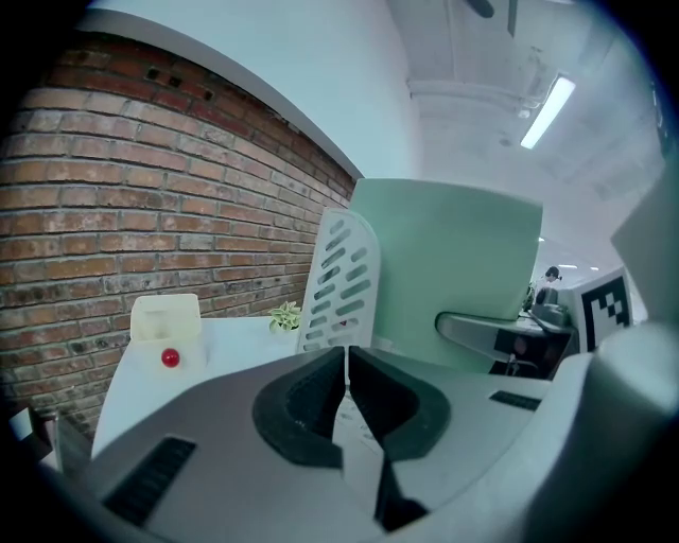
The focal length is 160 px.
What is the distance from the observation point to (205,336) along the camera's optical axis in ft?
0.90

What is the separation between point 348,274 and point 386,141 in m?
1.33

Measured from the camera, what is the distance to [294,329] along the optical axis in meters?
0.35

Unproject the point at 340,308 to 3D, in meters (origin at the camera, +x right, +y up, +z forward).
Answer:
(-0.004, -0.048, 0.196)

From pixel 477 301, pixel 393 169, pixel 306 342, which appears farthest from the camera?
pixel 393 169

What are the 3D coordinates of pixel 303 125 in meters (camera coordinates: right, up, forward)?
(-0.153, 0.565, 0.490)

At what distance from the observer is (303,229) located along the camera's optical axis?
82.2cm

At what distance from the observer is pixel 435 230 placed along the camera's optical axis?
154 millimetres

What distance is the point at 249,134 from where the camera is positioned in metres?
0.41

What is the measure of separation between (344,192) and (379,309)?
1.02m

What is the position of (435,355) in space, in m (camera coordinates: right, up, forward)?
(0.101, -0.094, 0.149)

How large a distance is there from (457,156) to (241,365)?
148.28 inches

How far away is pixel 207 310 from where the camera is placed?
49.0 centimetres

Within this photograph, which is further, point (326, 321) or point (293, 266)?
point (293, 266)

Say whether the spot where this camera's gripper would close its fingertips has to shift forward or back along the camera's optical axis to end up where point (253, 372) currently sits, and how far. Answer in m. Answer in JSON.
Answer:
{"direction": "back", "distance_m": 0.045}

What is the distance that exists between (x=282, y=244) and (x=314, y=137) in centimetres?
50.7

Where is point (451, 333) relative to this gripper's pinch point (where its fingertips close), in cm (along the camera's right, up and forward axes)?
(9.7, -0.8, 2.2)

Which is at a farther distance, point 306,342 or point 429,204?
point 306,342

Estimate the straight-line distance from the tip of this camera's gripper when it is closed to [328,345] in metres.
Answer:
0.12

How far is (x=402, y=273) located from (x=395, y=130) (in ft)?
5.10

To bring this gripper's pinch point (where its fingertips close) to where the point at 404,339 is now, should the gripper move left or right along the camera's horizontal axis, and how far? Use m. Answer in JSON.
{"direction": "right", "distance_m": 0.060}

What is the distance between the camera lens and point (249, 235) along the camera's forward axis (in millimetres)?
572

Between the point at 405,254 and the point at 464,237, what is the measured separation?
67 millimetres

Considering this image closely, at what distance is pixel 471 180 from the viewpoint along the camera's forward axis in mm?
2172

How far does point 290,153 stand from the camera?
58.0cm

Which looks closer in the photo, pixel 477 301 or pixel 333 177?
pixel 477 301

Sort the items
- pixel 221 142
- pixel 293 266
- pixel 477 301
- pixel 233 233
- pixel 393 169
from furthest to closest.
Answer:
pixel 393 169
pixel 293 266
pixel 233 233
pixel 221 142
pixel 477 301
